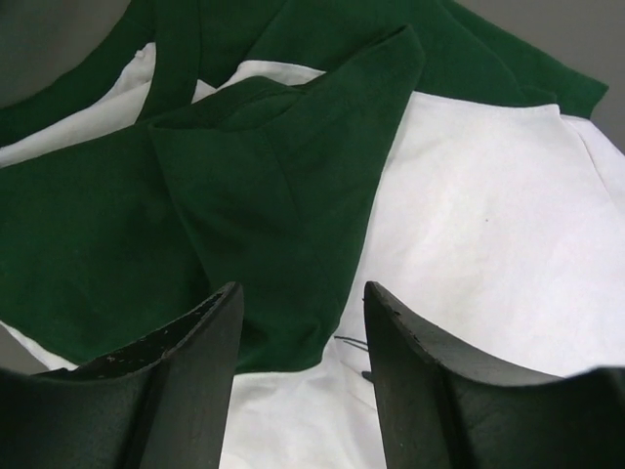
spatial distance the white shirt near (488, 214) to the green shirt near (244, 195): 17.0 cm
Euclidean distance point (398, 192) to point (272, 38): 12.5 cm
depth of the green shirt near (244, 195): 20.9 cm
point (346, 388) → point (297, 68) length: 20.8 cm
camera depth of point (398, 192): 26.0 cm
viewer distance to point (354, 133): 22.2 cm
